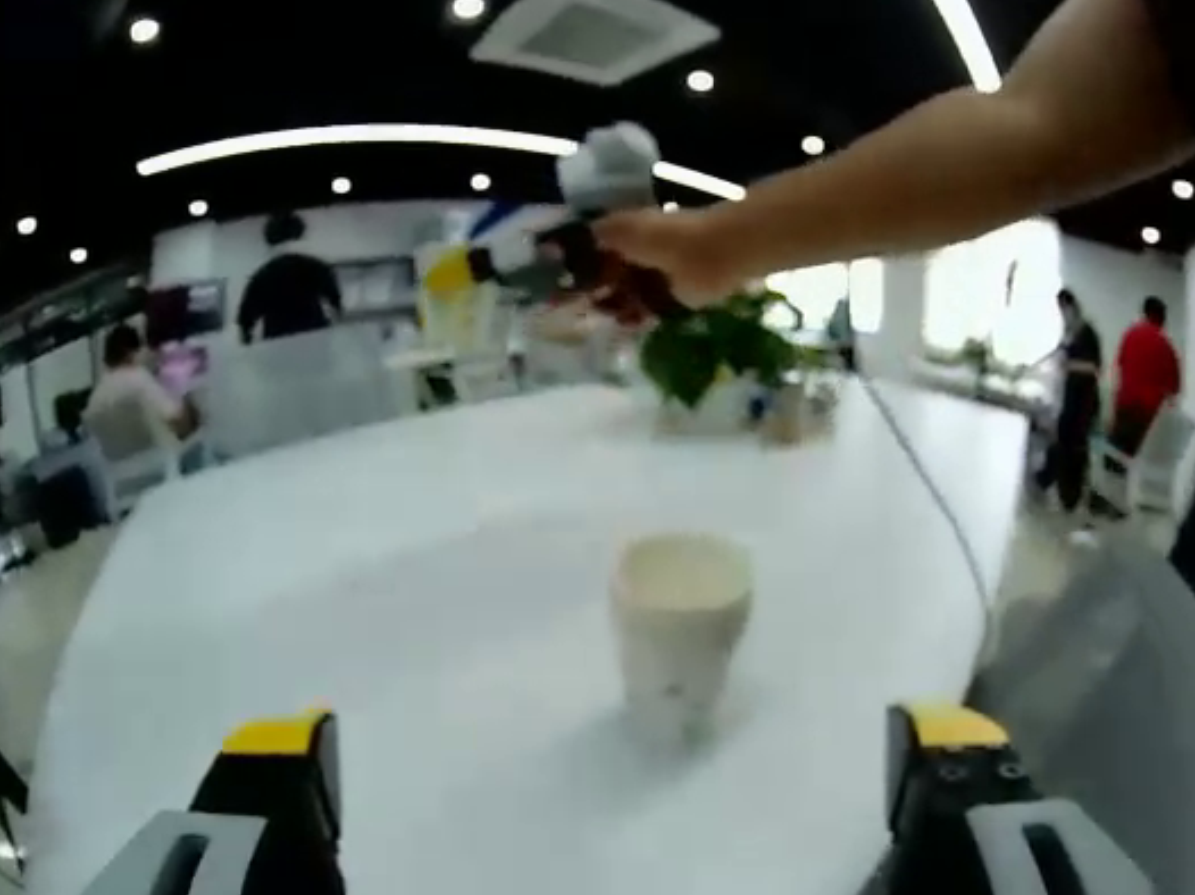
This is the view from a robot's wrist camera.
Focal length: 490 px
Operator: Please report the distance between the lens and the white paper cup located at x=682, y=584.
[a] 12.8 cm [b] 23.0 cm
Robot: [b]
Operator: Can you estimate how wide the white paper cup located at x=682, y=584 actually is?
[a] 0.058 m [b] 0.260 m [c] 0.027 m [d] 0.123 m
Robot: [a]
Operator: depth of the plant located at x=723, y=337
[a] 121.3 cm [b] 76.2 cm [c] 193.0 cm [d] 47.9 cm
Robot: [b]
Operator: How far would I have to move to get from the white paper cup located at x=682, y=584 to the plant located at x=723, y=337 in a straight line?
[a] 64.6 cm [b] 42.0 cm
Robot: [a]
